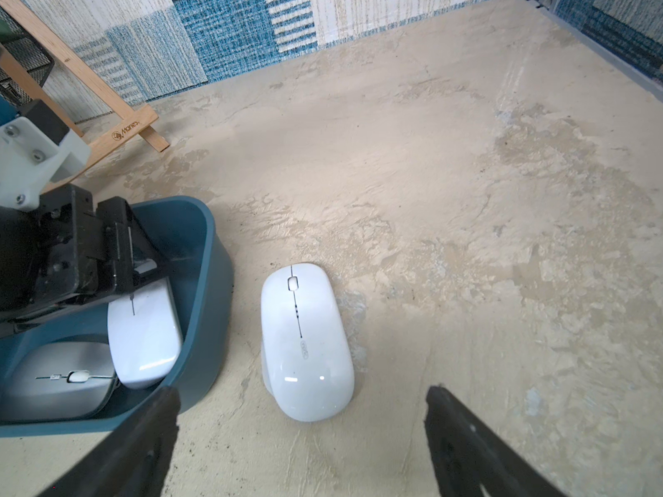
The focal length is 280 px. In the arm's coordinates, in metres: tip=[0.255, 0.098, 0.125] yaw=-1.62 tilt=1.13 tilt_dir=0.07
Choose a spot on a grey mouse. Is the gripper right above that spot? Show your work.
Grey mouse: pixel (60, 385)
Where the gripper would land: (344, 440)
Error right in the image: about -0.219 m
Error up in the image: about 0.032 m
Image right, in the arm's axes = (cos(yaw), sin(yaw)) = (cos(-1.62), sin(-1.62)) = (-0.049, -0.999)
Image up, in the arm's axes = (-sin(yaw), cos(yaw)) = (0.999, -0.049)
Move = error right * image right + error up * image up = -0.219 * (-0.049, -0.999) + 0.032 * (0.999, -0.049) = (0.043, 0.217) m
Goal = tip + move = (0.255, 0.098) + (0.043, 0.217) = (0.298, 0.315) m
Length of the move = sqrt(0.043^2 + 0.217^2) = 0.221 m
Lined up (within 0.02 m)? 0.221 >= 0.02, so no
